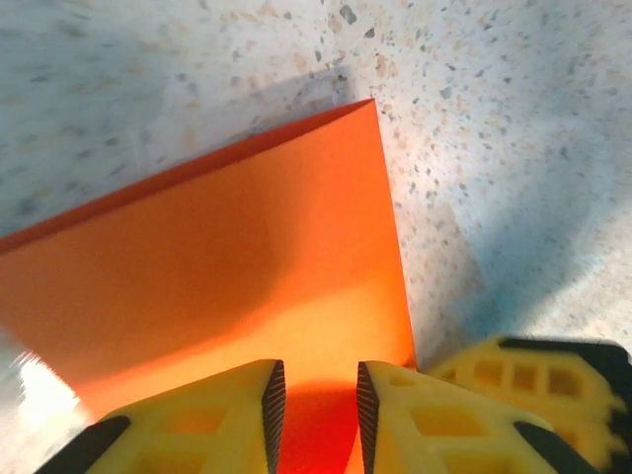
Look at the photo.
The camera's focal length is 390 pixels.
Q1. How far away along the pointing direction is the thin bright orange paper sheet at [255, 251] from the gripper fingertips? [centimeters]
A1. About 1.6 centimeters.

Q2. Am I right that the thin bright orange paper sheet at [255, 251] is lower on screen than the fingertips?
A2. No.

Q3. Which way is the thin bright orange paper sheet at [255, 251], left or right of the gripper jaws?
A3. Should be left.

